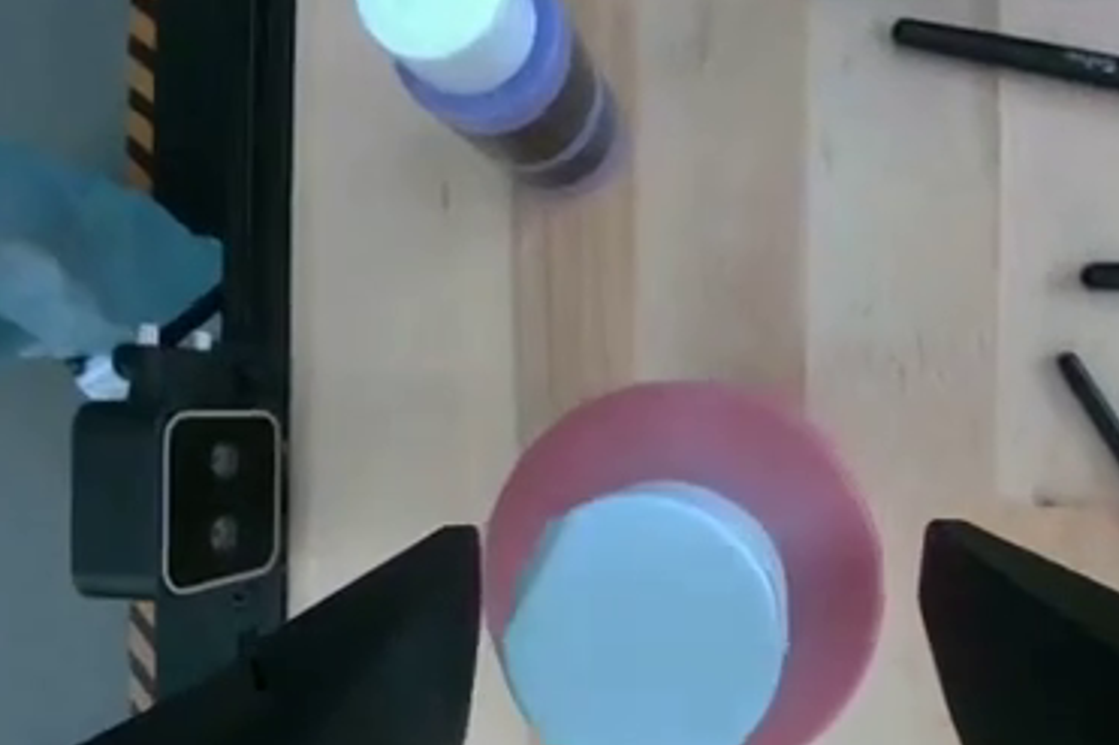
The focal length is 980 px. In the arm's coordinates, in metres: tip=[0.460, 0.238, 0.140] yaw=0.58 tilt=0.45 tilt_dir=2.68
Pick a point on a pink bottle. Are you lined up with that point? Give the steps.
Pink bottle: pixel (683, 589)
Where the gripper would land: (725, 577)
Error right in the image ≈ -0.001 m
Error up in the image ≈ 0.002 m
Image right, in the arm's axes = (cos(yaw), sin(yaw)) = (cos(0.58), sin(0.58)) = (0.836, 0.548)
Image up, in the arm's axes = (-sin(yaw), cos(yaw)) = (-0.548, 0.836)
Move = error right × image right + error up × image up = -0.001 × (0.836, 0.548) + 0.002 × (-0.548, 0.836) = (-0.002, 0.001) m
New position = tip + move = (0.460, 0.238) + (-0.002, 0.001) = (0.458, 0.239) m
Distance to move = √((-0.002)² + 0.001²) = 0.002 m
Lined up (within 0.02 m)? 0.002 < 0.02, so yes
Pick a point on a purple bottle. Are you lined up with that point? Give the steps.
Purple bottle: pixel (472, 37)
Where the gripper would land: (725, 577)
Error right in the image ≈ -0.048 m
Error up in the image ≈ 0.082 m
Image right, in the arm's axes = (cos(yaw), sin(yaw)) = (cos(0.58), sin(0.58)) = (0.836, 0.548)
Image up, in the arm's axes = (-sin(yaw), cos(yaw)) = (-0.548, 0.836)
Move = error right × image right + error up × image up = -0.048 × (0.836, 0.548) + 0.082 × (-0.548, 0.836) = (-0.085, 0.042) m
New position = tip + move = (0.460, 0.238) + (-0.085, 0.042) = (0.375, 0.280) m
Distance to move = √((-0.085)² + 0.042²) = 0.095 m
Lined up (within 0.02 m)? 0.095 ≥ 0.02, so no
